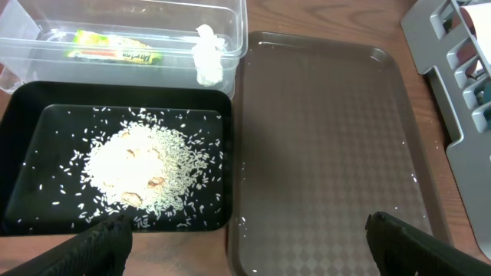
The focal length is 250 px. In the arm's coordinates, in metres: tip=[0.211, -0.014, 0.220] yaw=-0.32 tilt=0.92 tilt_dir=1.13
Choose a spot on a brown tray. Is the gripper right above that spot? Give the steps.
Brown tray: pixel (331, 164)
Spot straight below the gripper: (215, 249)
Error right in the image: about 0.161 m
Error up in the image: about 0.117 m
Image right, in the arm's axes = (cos(yaw), sin(yaw)) = (cos(-0.32), sin(-0.32)) = (0.949, -0.315)
Image up, in the arm's axes = (-sin(yaw), cos(yaw)) = (0.315, 0.949)
Move = error right * image right + error up * image up = 0.161 * (0.949, -0.315) + 0.117 * (0.315, 0.949) = (0.190, 0.060) m
New position = tip + move = (0.211, -0.014) + (0.190, 0.060) = (0.401, 0.046) m
Distance to move = sqrt(0.190^2 + 0.060^2) = 0.199 m
Lined up (within 0.02 m)? 0.199 >= 0.02, so no
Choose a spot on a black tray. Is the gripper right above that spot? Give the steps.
Black tray: pixel (50, 113)
Spot straight below the gripper: (215, 249)
Error right in the image: about -0.239 m
Error up in the image: about 0.167 m
Image right, in the arm's axes = (cos(yaw), sin(yaw)) = (cos(-0.32), sin(-0.32)) = (0.949, -0.315)
Image up, in the arm's axes = (-sin(yaw), cos(yaw)) = (0.315, 0.949)
Move = error right * image right + error up * image up = -0.239 * (0.949, -0.315) + 0.167 * (0.315, 0.949) = (-0.174, 0.234) m
New position = tip + move = (0.211, -0.014) + (-0.174, 0.234) = (0.037, 0.220) m
Distance to move = sqrt((-0.174)^2 + 0.234^2) = 0.292 m
Lined up (within 0.02 m)? 0.292 >= 0.02, so no
